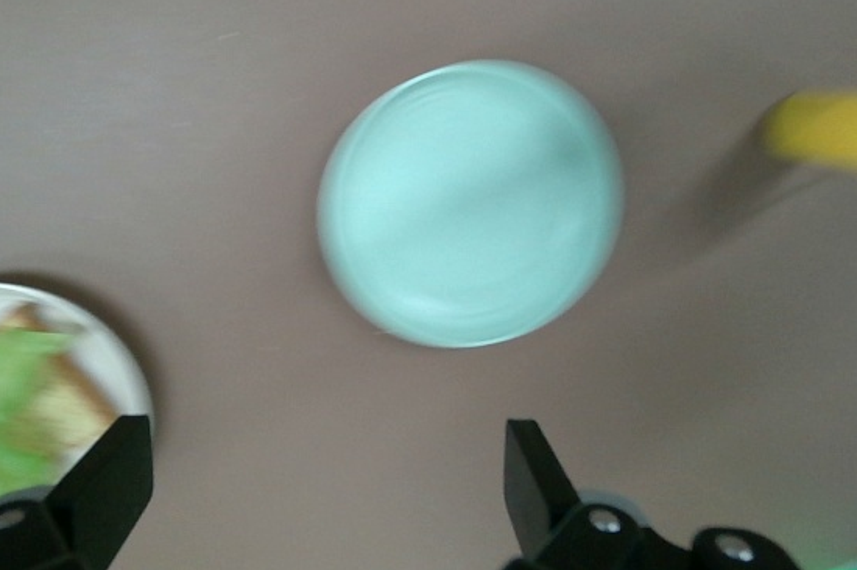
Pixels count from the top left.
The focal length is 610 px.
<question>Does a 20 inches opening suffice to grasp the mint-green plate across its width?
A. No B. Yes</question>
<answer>B. Yes</answer>
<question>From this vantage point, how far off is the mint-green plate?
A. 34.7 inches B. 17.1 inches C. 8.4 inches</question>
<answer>B. 17.1 inches</answer>
